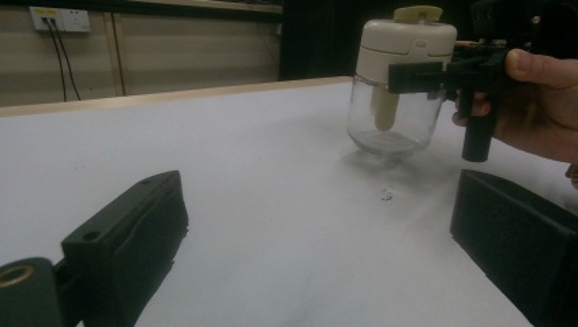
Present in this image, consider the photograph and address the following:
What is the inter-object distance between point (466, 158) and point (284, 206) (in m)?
0.197

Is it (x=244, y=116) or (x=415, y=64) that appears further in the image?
(x=244, y=116)

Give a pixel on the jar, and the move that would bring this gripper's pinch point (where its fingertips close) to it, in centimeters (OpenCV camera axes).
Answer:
[368,109], offset (6.4, -5.7, 15.8)

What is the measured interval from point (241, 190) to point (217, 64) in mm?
1522

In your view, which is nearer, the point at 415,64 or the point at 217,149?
the point at 415,64

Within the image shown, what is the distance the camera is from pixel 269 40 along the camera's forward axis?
1.770 meters

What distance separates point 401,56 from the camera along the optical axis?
0.792ft

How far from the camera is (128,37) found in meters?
1.284

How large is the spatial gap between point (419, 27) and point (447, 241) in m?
0.172

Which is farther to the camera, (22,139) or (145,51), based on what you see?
(145,51)

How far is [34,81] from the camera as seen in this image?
3.710 feet

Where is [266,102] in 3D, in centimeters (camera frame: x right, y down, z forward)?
(-3.4, -9.2, 44.8)

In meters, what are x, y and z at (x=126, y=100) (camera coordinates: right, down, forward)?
(-0.229, -0.090, 0.414)

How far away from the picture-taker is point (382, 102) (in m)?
0.262

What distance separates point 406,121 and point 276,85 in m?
0.395

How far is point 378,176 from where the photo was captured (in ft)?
1.009

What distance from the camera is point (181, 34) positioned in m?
1.426

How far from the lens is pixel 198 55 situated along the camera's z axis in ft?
5.015

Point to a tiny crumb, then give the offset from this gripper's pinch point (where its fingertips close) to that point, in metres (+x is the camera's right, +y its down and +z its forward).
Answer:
(386,198), offset (0.081, 0.025, 0.162)
